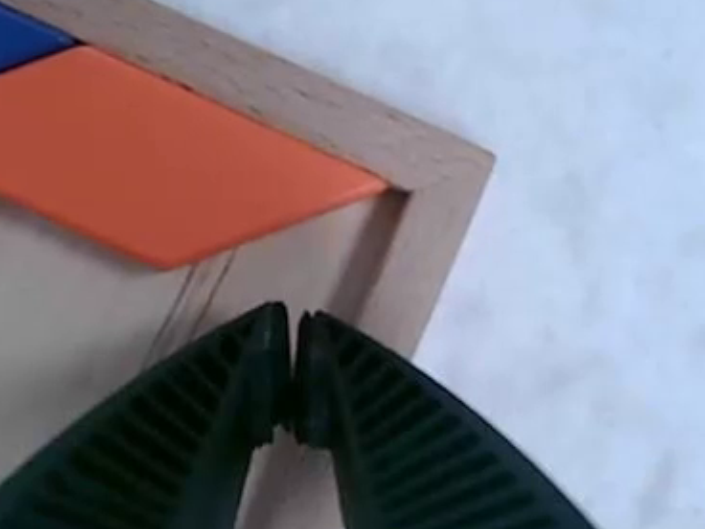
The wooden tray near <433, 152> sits 4.9 inches from the camera.
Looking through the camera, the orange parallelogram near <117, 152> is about 4.8 inches away.
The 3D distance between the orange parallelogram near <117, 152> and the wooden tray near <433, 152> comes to 1.8 inches.
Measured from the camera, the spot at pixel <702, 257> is 5.3 inches away.
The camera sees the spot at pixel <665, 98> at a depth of 5.3 inches.
